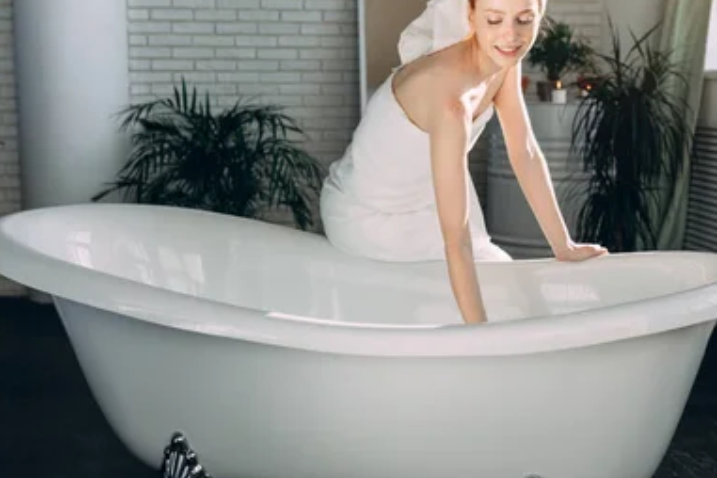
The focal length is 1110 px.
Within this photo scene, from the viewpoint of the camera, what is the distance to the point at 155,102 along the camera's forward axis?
16.4 feet

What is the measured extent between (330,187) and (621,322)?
1.43 meters

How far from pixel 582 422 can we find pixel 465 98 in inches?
30.4

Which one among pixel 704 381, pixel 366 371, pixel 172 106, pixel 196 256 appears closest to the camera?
pixel 366 371

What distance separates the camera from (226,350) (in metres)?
2.21

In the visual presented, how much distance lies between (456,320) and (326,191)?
59 cm

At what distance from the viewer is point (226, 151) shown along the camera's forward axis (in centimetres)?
484

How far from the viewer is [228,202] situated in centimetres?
487

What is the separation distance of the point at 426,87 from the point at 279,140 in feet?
8.17

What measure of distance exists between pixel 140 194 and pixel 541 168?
99.9 inches

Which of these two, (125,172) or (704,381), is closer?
(704,381)

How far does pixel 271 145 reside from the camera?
5069 mm

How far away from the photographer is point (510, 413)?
6.97 feet

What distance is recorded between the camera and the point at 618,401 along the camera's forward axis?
7.05 feet

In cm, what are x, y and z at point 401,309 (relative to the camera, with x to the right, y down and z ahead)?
(12, 20, 306)

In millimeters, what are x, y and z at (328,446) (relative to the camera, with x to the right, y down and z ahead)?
(-61, 420, 2228)

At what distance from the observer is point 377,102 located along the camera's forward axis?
3.07m

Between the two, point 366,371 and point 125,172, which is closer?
point 366,371

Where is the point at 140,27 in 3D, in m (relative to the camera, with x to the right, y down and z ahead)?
(-1.04, -1.01, 5.35)

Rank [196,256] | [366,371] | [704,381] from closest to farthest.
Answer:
[366,371] → [196,256] → [704,381]

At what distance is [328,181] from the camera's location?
10.9 ft

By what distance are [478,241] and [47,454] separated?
1.41 metres

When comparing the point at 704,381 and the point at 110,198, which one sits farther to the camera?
the point at 110,198
